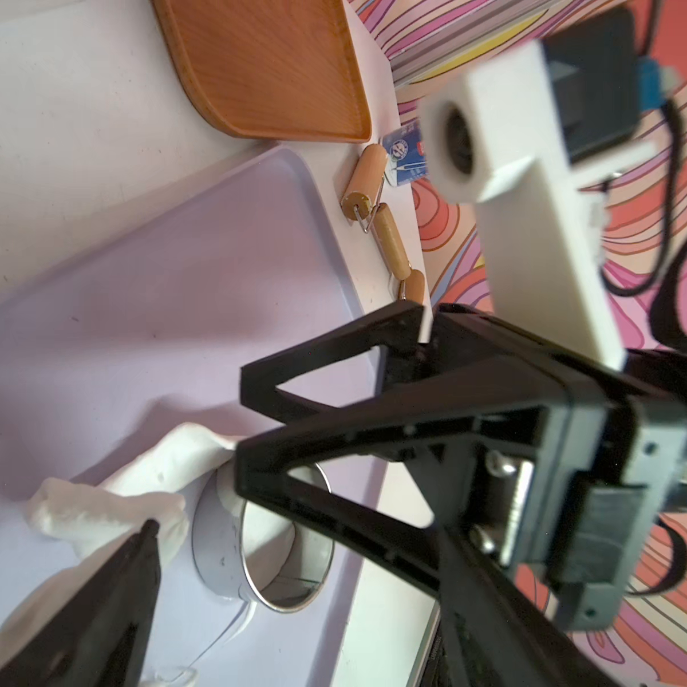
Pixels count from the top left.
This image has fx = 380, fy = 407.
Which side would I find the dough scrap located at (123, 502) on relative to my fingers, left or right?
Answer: Left
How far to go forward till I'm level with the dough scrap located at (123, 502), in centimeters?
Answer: 3.1 cm
